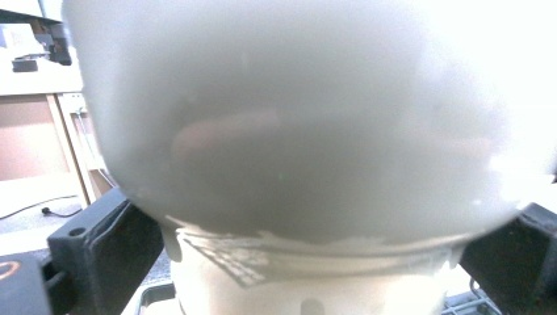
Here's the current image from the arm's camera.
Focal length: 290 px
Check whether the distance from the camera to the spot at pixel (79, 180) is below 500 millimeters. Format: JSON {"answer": false}
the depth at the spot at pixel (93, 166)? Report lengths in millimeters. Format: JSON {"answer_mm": 1296}
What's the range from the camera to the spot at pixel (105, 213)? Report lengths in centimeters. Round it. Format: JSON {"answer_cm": 7}
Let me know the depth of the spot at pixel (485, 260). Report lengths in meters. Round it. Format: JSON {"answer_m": 0.07}
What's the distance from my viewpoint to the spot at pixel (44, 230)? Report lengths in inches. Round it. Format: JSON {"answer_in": 57}
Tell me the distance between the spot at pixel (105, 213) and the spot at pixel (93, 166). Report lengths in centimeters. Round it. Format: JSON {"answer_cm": 147}
